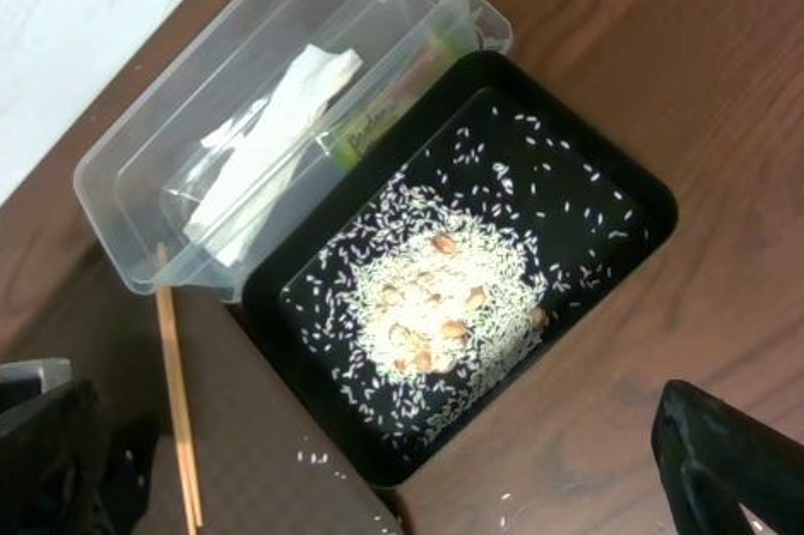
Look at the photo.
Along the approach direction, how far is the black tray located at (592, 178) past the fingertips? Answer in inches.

11.6 in

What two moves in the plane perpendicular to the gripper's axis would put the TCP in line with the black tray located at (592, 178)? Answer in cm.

Right: 15.2 cm, down: 6.0 cm

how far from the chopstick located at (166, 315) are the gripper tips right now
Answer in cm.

43.6 cm

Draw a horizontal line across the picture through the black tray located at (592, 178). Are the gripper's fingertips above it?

No

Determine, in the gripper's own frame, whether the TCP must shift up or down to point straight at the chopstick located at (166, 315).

Down

